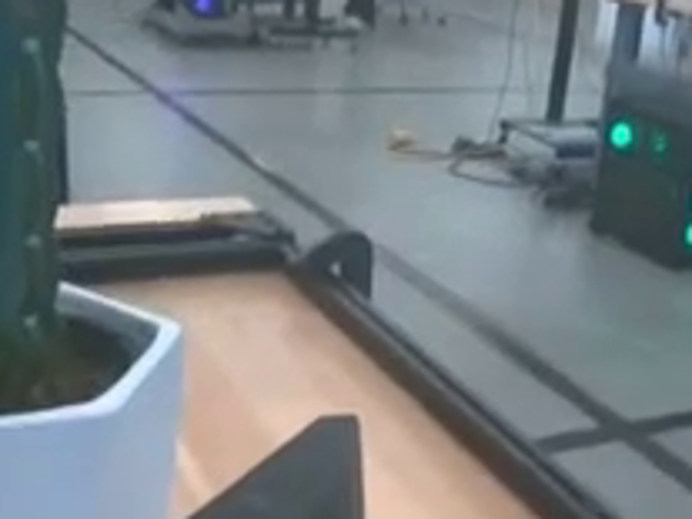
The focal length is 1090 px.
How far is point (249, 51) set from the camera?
190.25 inches

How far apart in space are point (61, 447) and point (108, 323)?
0.281ft

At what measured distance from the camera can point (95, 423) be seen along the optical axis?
32.7 cm

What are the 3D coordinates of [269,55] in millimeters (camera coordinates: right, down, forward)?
(-318, -862, 4760)

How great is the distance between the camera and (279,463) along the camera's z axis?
0.307 feet

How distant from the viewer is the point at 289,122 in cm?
415.6

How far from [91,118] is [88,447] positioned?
145.82 inches

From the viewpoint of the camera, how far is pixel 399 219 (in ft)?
11.387

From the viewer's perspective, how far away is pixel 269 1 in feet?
16.836

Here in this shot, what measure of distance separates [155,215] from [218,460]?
14.83 inches

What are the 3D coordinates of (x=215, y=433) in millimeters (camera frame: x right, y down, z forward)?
(-69, 94, 596)

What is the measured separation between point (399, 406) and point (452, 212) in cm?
297.0

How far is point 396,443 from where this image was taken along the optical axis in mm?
599

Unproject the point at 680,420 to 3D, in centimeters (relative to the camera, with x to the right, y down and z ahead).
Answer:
(72.9, 34.9, 234.2)

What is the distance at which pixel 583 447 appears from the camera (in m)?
2.183

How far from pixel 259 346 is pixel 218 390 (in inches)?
2.66

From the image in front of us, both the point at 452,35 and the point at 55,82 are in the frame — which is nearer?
the point at 55,82

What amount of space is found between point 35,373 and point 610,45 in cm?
381.5

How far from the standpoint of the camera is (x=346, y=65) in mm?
4831
